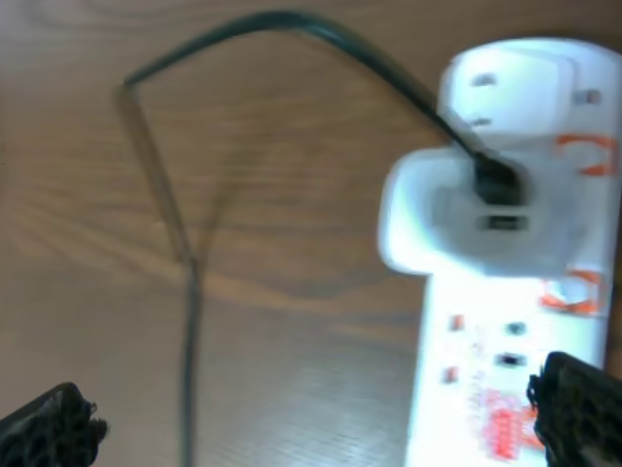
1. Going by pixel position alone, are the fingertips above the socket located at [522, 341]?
No.
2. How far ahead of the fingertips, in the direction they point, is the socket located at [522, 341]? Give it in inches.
Around 3.0 inches to go.
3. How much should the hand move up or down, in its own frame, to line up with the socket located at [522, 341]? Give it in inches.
It's 1.5 inches down.
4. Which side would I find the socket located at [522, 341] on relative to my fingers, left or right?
Confirmed: right.
